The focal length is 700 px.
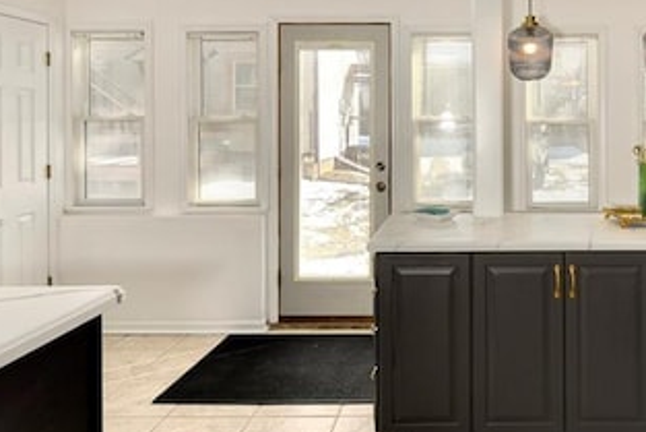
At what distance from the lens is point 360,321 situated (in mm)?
5015

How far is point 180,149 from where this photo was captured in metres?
5.05

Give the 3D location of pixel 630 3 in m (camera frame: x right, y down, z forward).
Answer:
(2.05, -1.42, 4.35)

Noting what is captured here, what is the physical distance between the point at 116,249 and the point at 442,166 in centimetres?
225

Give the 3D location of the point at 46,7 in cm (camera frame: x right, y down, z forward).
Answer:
(-175, -136, 481)

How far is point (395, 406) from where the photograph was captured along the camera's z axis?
118 inches

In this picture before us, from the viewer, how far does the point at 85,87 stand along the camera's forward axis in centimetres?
513

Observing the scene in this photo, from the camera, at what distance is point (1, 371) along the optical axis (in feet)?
4.97

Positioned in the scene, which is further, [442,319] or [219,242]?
[219,242]

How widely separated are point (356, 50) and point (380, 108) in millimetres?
435

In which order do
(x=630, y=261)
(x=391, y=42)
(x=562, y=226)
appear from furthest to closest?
(x=391, y=42), (x=562, y=226), (x=630, y=261)

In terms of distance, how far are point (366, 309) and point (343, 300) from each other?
17cm

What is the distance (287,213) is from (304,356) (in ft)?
3.48

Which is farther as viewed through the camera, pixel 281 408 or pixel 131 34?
pixel 131 34

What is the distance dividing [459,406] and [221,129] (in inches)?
110

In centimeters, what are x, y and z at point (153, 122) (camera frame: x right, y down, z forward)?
(-113, -65, 507)

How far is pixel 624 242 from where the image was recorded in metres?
2.72

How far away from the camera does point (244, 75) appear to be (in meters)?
4.95

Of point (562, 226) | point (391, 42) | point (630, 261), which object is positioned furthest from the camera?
point (391, 42)

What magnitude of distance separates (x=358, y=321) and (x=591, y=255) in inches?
97.5

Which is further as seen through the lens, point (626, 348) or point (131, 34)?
point (131, 34)

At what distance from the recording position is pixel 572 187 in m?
4.63

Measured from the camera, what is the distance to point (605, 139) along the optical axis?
14.8 feet
